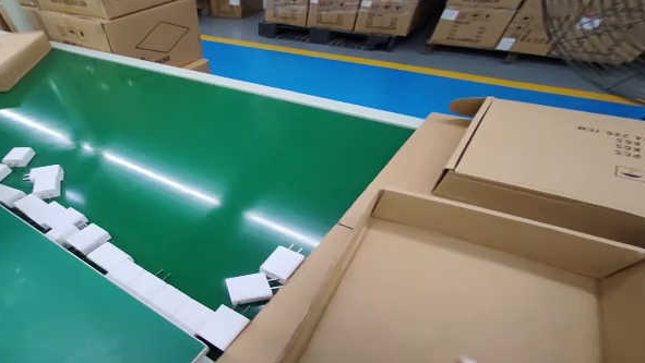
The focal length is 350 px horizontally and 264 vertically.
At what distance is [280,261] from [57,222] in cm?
32.2

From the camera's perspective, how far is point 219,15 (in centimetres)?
323.0

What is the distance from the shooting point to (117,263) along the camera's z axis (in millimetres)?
374

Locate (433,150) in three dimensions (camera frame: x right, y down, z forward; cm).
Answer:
(16.3, -6.2, 63.1)

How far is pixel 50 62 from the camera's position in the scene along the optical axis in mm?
1008

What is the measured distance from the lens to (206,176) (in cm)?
137.5

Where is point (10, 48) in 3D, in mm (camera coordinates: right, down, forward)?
(-832, -491, 767)

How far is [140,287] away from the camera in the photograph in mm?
353

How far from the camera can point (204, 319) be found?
339mm

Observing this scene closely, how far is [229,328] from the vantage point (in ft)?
1.110

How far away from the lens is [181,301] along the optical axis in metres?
0.349

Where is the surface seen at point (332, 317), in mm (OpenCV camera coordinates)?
(9, 187, 372)

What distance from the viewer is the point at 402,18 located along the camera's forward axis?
2.441m
